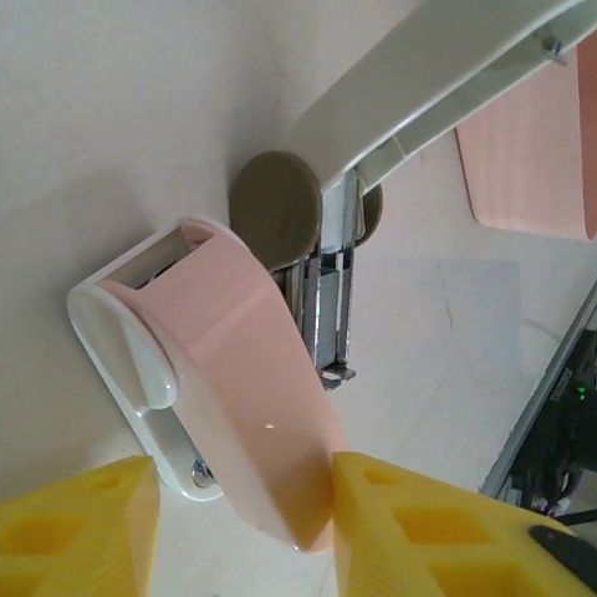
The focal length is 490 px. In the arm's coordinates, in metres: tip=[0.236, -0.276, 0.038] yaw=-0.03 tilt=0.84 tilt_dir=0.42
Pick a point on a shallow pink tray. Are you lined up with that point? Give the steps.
Shallow pink tray: pixel (530, 149)
Going straight down, the gripper lands at: (240, 479)
Gap right in the picture ≈ 0.149 m
Gap up in the picture ≈ 0.076 m
Picture right, in the arm's axes = (cos(yaw), sin(yaw)) = (cos(-0.03), sin(-0.03)) = (1.000, -0.030)
Picture up, in the arm's axes = (-sin(yaw), cos(yaw)) = (0.030, 1.000)
Move = gap right * picture right + gap up * picture up = 0.149 * (1.000, -0.030) + 0.076 * (0.030, 1.000) = (0.151, 0.072) m
Goal = tip + move = (0.236, -0.276) + (0.151, 0.072) = (0.387, -0.204) m
Length of the move = sqrt(0.151^2 + 0.072^2) = 0.167 m
Lined up (within 0.02 m)? 0.167 >= 0.02, so no
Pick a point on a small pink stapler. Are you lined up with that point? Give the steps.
Small pink stapler: pixel (244, 386)
Going straight down, the gripper lands at: (240, 479)
Gap right in the picture ≈ -0.009 m
Gap up in the picture ≈ 0.022 m
Picture right, in the arm's axes = (cos(yaw), sin(yaw)) = (cos(-0.03), sin(-0.03)) = (1.000, -0.030)
Picture up, in the arm's axes = (-sin(yaw), cos(yaw)) = (0.030, 1.000)
Move = gap right * picture right + gap up * picture up = -0.009 * (1.000, -0.030) + 0.022 * (0.030, 1.000) = (-0.008, 0.022) m
Goal = tip + move = (0.236, -0.276) + (-0.008, 0.022) = (0.228, -0.254) m
Length of the move = sqrt((-0.008)^2 + 0.022^2) = 0.023 m
Lined up (within 0.02 m)? 0.023 >= 0.02, so no
